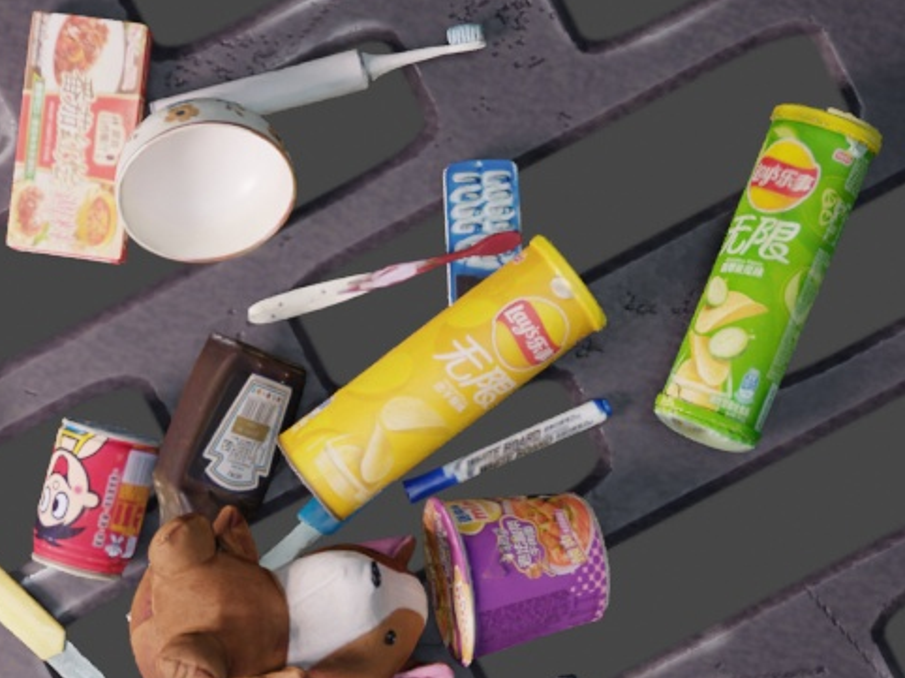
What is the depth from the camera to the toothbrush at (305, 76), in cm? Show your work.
Opposite edges: (152, 114), (483, 29)
Real size parallel to the image plane ≈ 22.1 cm
Size in the image = √((483 − 152)² + (114 − 29)²) = 342 px
Focal length ≈ 1720 px
Depth = focal length × real size / size in the image = 1720 × 22.1 / 342 = 111.1 cm
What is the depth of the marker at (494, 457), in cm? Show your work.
Opposite edges: (405, 494), (611, 405)
Real size parallel to the image plane ≈ 14.8 cm
Size in the image = √((611 − 405)² + (494 − 405)²) = 224 px
Depth = focal length × real size / size in the image = 1720 × 14.8 / 224 = 113.6 cm
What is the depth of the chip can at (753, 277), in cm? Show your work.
Opposite edges: (834, 109), (699, 443)
Real size parallel to the image plane ≈ 23.2 cm
Size in the image = √((834 − 699)² + (443 − 109)²) = 360 px
Depth = focal length × real size / size in the image = 1720 × 23.2 / 360 = 110.8 cm
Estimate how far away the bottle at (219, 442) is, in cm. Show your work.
Opposite edges: (238, 339), (161, 525)
Real size parallel to the image plane ≈ 13.0 cm
Size in the image = √((238 − 161)² + (525 − 339)²) = 201 px
Depth = focal length × real size / size in the image = 1720 × 13.0 / 201 = 111.2 cm
